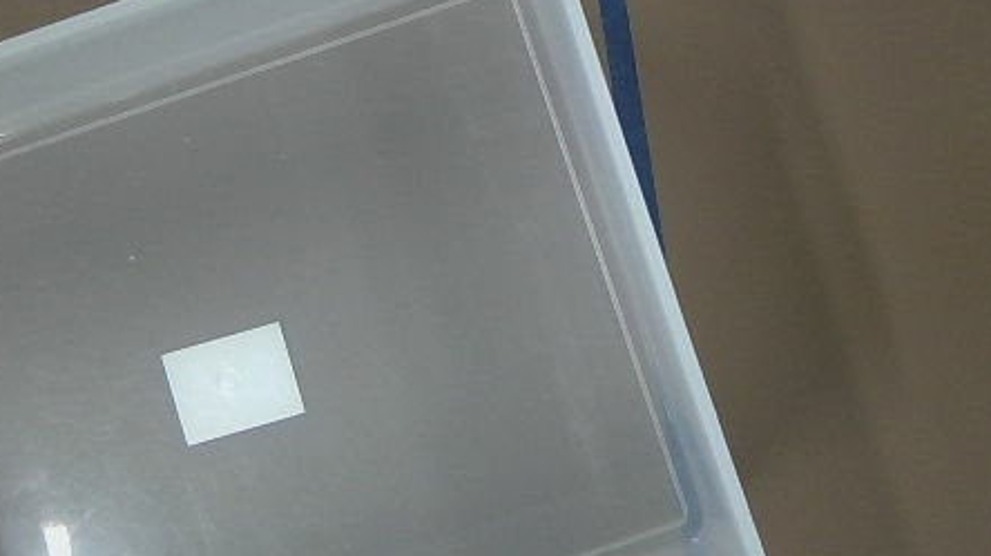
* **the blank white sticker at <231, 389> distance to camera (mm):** 379
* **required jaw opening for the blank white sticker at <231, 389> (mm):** 45
